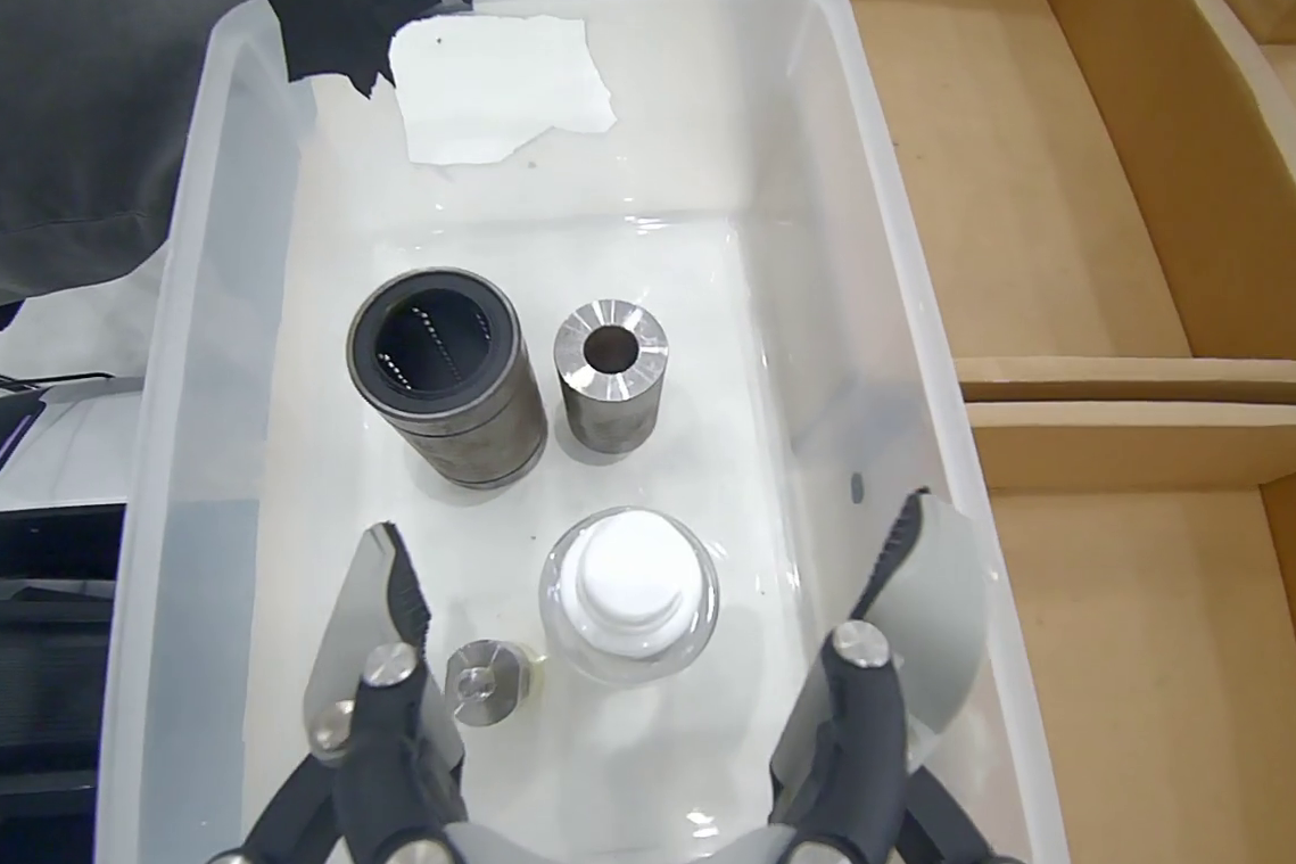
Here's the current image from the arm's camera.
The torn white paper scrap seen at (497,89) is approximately 0.046 m in width.
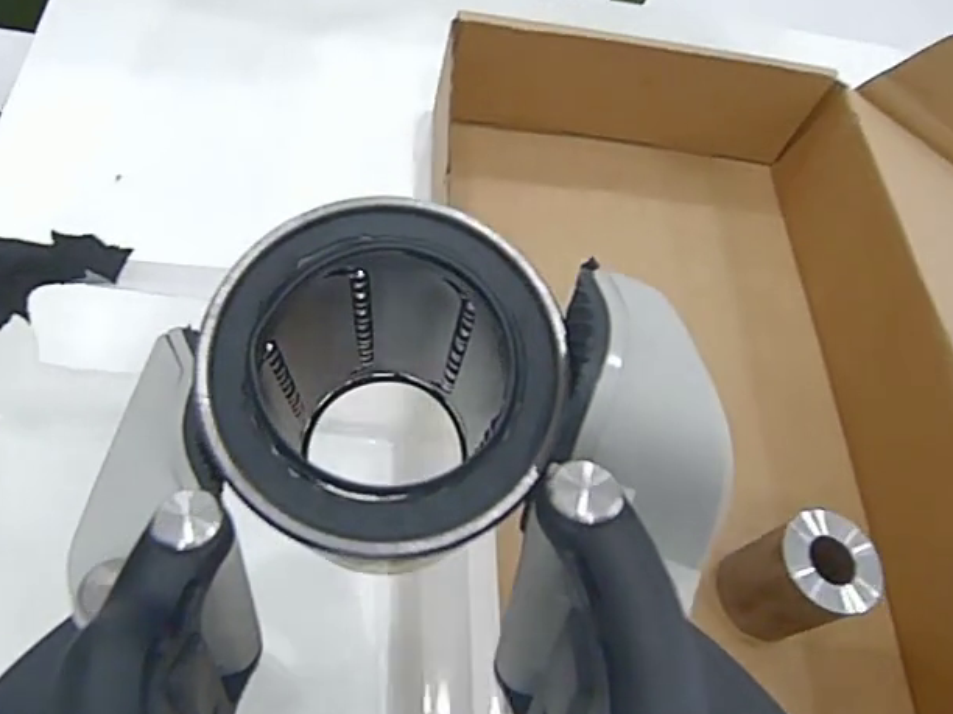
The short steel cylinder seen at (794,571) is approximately 0.038 m in width.
